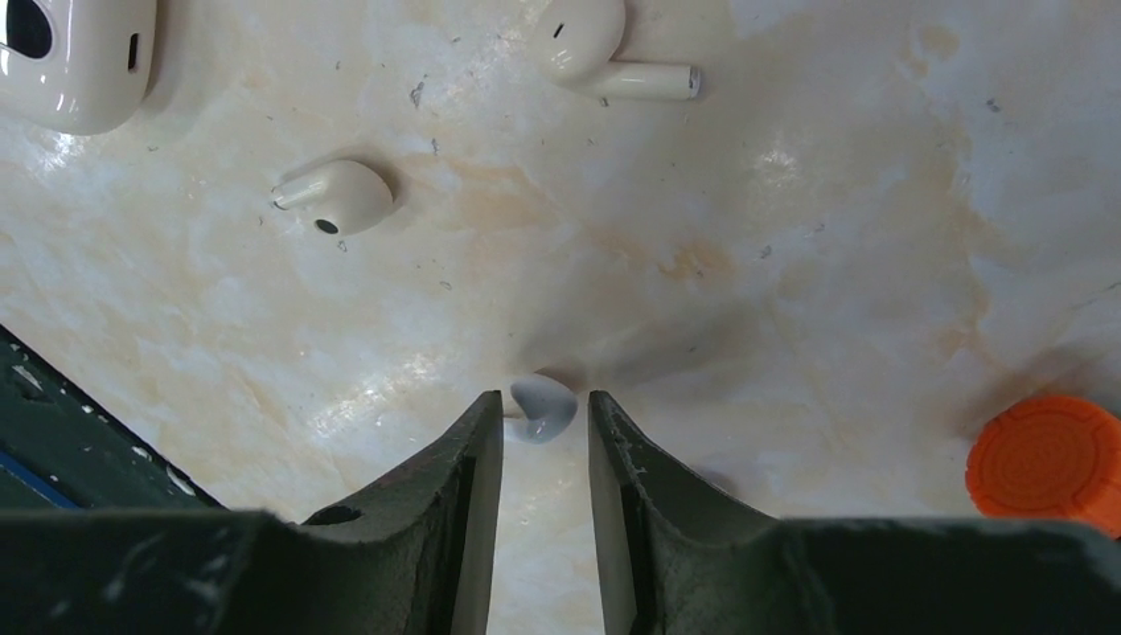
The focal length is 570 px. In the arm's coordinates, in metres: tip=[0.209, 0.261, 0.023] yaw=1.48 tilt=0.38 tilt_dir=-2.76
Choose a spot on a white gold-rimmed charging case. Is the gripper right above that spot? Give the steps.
White gold-rimmed charging case: at (76, 42)
Going straight down, the gripper lands at: (548, 390)
Gap right in the image ≈ -0.091 m
Gap up in the image ≈ 0.084 m
Image right, in the arm's axes = (cos(yaw), sin(yaw)) = (cos(1.48), sin(1.48)) = (0.091, 0.996)
Image up, in the arm's axes = (-sin(yaw), cos(yaw)) = (-0.996, 0.091)
Move = gap right × image right + gap up × image up = -0.091 × (0.091, 0.996) + 0.084 × (-0.996, 0.091) = (-0.092, -0.083) m
New position = tip + move = (0.209, 0.261) + (-0.092, -0.083) = (0.117, 0.178) m
Distance to move = √((-0.092)² + (-0.083)²) = 0.124 m
Lined up (within 0.02 m)? 0.124 ≥ 0.02, so no
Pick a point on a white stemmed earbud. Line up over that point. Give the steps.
White stemmed earbud: at (340, 191)
Going straight down, the gripper lands at: (548, 390)
Gap right in the image ≈ -0.047 m
Gap up in the image ≈ 0.054 m
Image right, in the arm's axes = (cos(yaw), sin(yaw)) = (cos(1.48), sin(1.48)) = (0.091, 0.996)
Image up, in the arm's axes = (-sin(yaw), cos(yaw)) = (-0.996, 0.091)
Move = gap right × image right + gap up × image up = -0.047 × (0.091, 0.996) + 0.054 × (-0.996, 0.091) = (-0.058, -0.042) m
New position = tip + move = (0.209, 0.261) + (-0.058, -0.042) = (0.151, 0.219) m
Distance to move = √((-0.058)² + (-0.042)²) = 0.072 m
Already lined up (within 0.02 m)? 0.072 ≥ 0.02, so no
